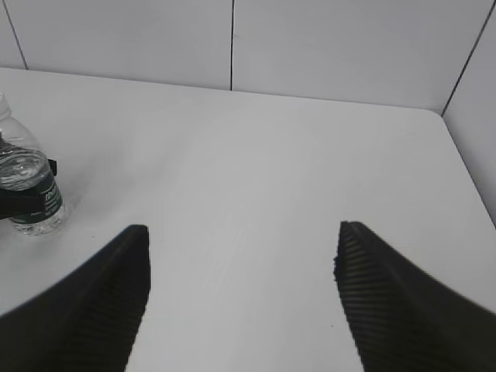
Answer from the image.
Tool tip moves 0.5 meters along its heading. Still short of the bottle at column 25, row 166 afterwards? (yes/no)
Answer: no
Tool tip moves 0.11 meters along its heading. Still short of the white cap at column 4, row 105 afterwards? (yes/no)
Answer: yes
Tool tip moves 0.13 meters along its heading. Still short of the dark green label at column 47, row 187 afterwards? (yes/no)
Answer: yes
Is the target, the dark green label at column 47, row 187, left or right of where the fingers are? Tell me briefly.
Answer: Hmm, left.
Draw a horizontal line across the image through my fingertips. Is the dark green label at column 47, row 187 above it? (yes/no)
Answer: Yes.
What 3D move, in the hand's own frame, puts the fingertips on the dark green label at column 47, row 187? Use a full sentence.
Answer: It's 0.215 meters left, 0.119 meters down and 0.286 meters forward in the gripper's frame.
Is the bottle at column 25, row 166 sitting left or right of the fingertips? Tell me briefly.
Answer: Easy: left.
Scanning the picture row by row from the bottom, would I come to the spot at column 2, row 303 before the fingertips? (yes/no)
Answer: Yes.
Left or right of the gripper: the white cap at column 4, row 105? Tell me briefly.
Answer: left
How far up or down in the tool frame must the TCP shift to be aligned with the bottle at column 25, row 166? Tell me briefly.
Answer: You'd move 0.085 meters down.
